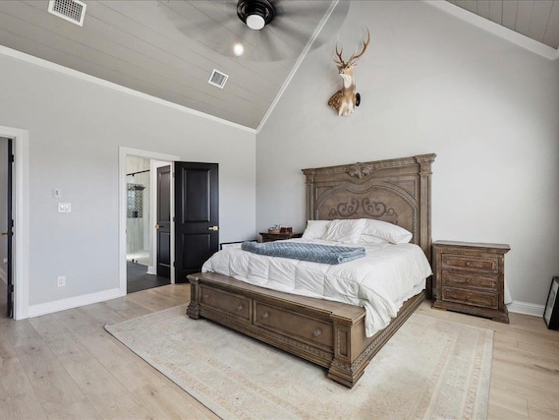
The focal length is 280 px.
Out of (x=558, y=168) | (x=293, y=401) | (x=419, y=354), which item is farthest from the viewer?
(x=558, y=168)

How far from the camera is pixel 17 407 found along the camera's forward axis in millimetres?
1802

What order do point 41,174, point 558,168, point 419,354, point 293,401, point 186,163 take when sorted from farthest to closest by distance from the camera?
1. point 186,163
2. point 41,174
3. point 558,168
4. point 419,354
5. point 293,401

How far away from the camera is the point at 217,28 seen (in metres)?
3.94

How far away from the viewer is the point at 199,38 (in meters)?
3.97

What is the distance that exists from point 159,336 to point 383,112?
4.08 meters

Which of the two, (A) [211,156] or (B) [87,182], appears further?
(A) [211,156]

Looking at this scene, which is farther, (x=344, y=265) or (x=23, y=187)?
(x=23, y=187)

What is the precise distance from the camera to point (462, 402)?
167 cm

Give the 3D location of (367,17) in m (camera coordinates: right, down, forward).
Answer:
(1.38, -2.98, 4.26)

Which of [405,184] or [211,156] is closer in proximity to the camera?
[405,184]

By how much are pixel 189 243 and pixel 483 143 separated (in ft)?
14.8

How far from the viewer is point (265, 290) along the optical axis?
2.51 m

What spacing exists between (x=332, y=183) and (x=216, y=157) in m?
2.26

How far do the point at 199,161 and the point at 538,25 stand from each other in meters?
4.81

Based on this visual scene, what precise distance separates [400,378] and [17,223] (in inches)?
164

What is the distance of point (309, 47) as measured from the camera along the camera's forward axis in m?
5.11

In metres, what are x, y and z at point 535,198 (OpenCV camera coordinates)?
(2.90, -0.13, 3.02)

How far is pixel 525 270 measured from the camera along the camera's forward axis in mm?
3106

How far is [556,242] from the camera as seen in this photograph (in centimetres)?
292

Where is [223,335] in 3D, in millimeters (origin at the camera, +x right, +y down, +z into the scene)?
(-527, 1200, 2700)

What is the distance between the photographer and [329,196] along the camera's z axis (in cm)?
476

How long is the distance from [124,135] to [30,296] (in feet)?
7.57
